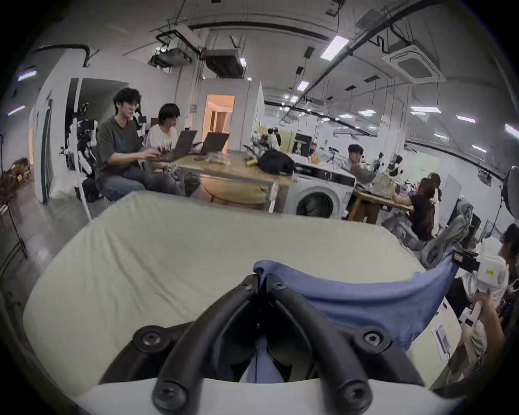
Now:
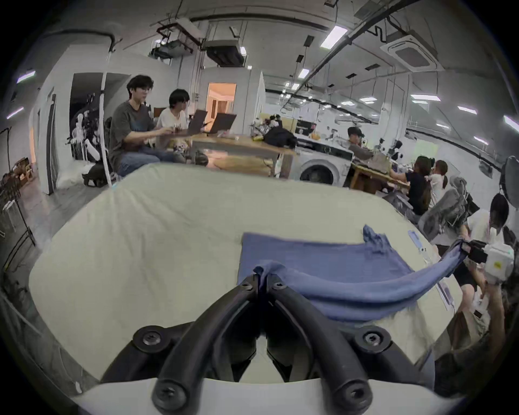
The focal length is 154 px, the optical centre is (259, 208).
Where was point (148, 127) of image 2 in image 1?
[135, 146]
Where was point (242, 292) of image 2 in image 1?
on the gripper
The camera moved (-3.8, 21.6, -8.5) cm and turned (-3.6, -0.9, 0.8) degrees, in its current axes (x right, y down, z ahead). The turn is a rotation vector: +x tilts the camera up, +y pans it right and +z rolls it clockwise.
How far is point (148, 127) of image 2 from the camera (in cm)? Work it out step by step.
Match in image 1: (135, 146)
Lens distortion: too large to triangulate
Depth ≈ 109.6 cm
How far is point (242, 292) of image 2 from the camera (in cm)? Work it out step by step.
Match in image 1: it moves with the camera, so can't triangulate
Depth ≈ 8.5 cm
